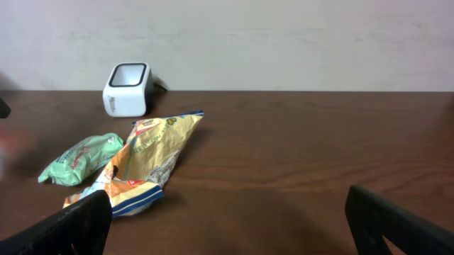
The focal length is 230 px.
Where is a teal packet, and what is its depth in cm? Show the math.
Location: (89, 155)
Opposite edges: (71, 148), (90, 174)
Size in pixels = √((90 - 71)² + (174 - 148)²) = 32 px
Actual size ≈ 4.8 cm
Distance = focal length × actual size / size in pixels = 230 × 4.8 / 32 = 34.5 cm
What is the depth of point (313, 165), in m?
0.351
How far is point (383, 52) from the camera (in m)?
0.543
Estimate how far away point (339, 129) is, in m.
0.432
